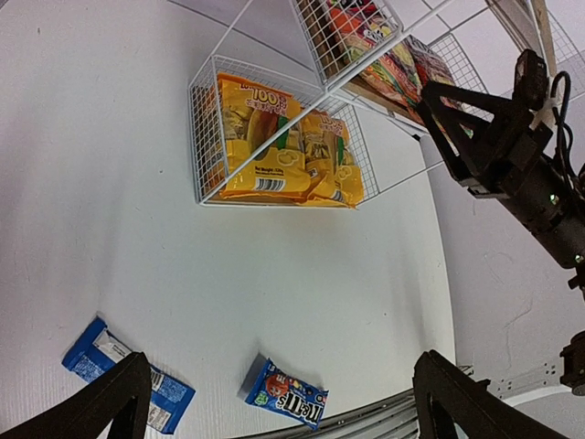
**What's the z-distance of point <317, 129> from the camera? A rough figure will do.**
0.47 meters.

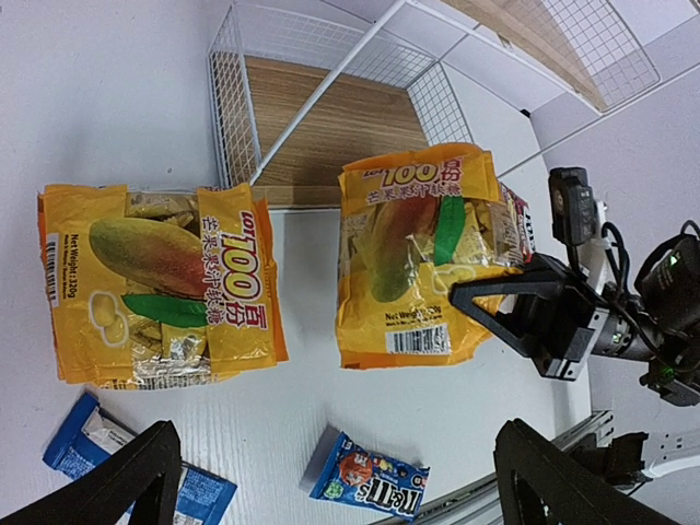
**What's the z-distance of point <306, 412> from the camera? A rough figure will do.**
0.30 meters.

